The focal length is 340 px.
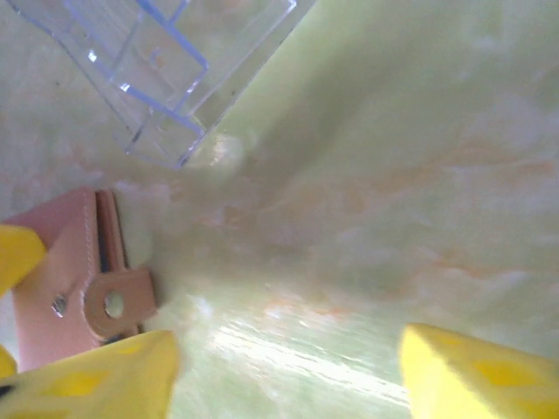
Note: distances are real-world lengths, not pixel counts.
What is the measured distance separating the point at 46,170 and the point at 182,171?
0.092 metres

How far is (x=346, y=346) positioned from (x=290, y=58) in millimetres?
107

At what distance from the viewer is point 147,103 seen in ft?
0.503

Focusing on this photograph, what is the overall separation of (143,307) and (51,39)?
0.148 m

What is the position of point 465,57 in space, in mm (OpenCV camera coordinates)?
(56, -47, 103)

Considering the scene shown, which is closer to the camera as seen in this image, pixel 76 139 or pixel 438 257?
pixel 438 257

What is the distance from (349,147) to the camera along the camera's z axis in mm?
118

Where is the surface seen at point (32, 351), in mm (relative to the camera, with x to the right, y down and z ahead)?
(-129, 73, 174)

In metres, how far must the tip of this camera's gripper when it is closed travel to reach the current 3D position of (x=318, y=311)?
0.035

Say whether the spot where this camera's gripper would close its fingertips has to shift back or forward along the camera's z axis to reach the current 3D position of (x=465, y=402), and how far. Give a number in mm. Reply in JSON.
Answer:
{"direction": "back", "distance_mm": 30}

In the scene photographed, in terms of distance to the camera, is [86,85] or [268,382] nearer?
[268,382]

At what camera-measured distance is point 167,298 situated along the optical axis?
15.3 cm

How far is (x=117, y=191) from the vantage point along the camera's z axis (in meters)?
0.163

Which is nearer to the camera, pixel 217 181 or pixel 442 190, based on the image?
pixel 442 190

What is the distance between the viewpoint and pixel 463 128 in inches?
4.10

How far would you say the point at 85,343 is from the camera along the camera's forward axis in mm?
151

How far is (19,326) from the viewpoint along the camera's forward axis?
178mm

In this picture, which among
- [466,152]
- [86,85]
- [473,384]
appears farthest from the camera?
[86,85]

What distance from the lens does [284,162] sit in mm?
128

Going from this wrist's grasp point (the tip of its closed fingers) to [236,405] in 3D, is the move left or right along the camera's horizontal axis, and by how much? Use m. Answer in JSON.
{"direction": "left", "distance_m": 0.021}

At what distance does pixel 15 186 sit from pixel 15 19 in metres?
0.093

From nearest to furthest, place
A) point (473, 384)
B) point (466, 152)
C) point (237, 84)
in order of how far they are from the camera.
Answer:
point (473, 384) < point (466, 152) < point (237, 84)

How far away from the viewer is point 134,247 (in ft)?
0.524

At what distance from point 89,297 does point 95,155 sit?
7.6cm

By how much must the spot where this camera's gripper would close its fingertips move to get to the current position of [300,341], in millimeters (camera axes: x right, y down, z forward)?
(5, 13, 36)

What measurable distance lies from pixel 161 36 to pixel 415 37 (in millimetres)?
106

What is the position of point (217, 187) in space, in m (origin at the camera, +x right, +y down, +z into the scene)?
(-0.026, -0.009, 0.140)
